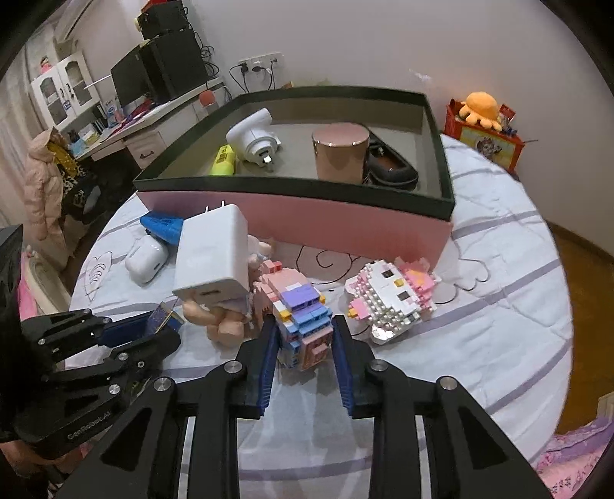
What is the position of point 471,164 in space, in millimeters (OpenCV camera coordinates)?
(194, -113, 204)

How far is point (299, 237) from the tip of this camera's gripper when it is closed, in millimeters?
69

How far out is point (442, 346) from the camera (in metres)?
0.117

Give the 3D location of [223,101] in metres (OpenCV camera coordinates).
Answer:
(-0.439, -0.903, 1.040)

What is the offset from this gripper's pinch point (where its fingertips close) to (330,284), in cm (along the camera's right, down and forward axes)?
(1.7, -2.2, 2.6)

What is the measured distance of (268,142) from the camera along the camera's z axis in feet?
0.729

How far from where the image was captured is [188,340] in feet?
0.482

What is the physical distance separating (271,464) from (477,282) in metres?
0.174

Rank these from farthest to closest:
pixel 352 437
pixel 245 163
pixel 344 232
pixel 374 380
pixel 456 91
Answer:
pixel 456 91 > pixel 245 163 > pixel 344 232 > pixel 352 437 > pixel 374 380

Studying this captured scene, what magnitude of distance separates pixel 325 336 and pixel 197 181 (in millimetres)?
142

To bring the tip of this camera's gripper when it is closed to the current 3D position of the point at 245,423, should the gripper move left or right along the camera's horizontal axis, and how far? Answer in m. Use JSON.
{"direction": "left", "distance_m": 0.033}

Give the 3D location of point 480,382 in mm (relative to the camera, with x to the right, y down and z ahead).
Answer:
(105, 70, 97)

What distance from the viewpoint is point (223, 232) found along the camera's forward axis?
0.364 ft

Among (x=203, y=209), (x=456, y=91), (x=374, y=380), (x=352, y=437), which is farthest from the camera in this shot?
(x=456, y=91)

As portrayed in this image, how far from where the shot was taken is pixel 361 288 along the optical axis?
0.129 meters

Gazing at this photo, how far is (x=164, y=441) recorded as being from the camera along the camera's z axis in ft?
0.140

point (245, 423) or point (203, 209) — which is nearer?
point (245, 423)

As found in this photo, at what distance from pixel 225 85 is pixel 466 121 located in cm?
120.4

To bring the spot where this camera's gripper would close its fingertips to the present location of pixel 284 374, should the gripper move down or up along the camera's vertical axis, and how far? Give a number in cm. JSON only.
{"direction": "down", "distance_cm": 2.8}

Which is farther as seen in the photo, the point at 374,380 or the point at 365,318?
the point at 365,318

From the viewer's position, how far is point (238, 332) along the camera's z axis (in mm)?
117

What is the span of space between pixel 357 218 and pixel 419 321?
0.237ft

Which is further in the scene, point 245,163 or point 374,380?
point 245,163

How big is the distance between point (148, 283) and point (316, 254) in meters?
0.152

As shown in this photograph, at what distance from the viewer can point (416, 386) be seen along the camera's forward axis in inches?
2.67

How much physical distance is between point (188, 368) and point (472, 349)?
18.2cm

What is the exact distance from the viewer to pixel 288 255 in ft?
0.572
